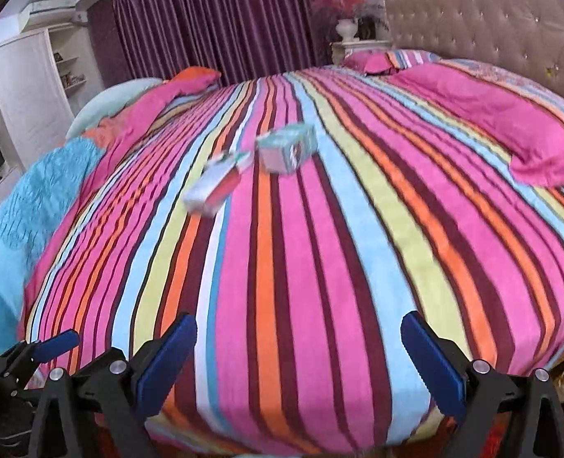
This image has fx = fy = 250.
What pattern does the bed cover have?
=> It has stripes of varying widths in pink, orange, light blue, dark maroon and pale yellow-green.
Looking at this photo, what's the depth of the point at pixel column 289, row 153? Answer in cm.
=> It's 32.9 centimeters away.
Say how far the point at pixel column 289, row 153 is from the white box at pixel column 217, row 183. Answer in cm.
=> Estimated: 10.4 centimeters.
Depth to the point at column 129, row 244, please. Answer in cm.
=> The point at column 129, row 244 sits about 33.1 centimeters away.
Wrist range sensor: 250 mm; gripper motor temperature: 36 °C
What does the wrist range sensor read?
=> The wrist range sensor reads 250 mm.
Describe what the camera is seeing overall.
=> The view shows a bedroom with a large bed under a colourful cover, and two small box-like items lying on it. Dark curtains hang at the back and pale shelving stands on the left. Parts of a gripper with dark blue pads show along the bottom.
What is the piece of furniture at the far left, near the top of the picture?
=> A pale shelving unit or cabinet
